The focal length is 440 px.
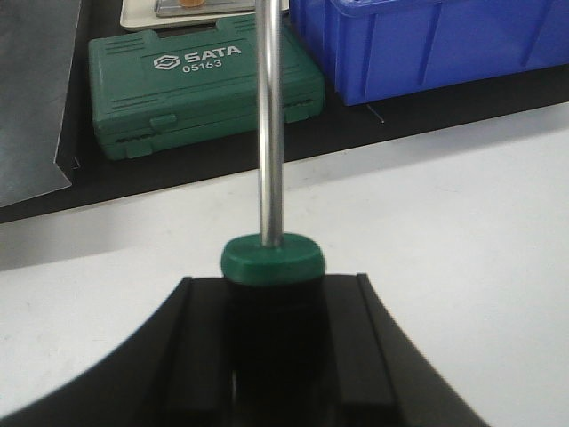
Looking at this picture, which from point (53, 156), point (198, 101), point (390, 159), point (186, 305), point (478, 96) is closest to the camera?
point (186, 305)

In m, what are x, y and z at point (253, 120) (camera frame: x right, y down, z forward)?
(-0.032, -0.114, 0.678)

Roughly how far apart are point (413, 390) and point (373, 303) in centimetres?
3.0

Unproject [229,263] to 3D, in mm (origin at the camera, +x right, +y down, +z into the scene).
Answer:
(-11, 17, 107)

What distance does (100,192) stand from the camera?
0.648m

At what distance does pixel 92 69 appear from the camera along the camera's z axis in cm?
69.7

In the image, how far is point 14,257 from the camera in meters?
0.586

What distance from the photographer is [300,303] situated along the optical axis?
0.103 m

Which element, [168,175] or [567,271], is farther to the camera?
[168,175]

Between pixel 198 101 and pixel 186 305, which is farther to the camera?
pixel 198 101

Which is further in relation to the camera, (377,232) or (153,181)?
(153,181)

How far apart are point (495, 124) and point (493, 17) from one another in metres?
0.170

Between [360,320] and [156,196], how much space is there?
594mm

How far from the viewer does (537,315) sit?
495 millimetres

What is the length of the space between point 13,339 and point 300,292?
52.1 cm

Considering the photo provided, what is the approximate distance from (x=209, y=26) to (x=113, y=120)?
1.491ft

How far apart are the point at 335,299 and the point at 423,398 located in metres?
0.035

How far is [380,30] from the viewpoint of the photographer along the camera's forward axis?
2.083 ft

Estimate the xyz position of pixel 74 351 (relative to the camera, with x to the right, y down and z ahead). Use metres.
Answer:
(-0.221, 0.175, 0.489)

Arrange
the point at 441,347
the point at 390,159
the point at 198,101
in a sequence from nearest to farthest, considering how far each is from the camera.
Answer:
the point at 441,347
the point at 198,101
the point at 390,159

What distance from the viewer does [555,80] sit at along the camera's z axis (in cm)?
77.2

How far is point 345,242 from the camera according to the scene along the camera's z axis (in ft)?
1.900

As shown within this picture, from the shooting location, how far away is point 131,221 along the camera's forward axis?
2.040 ft
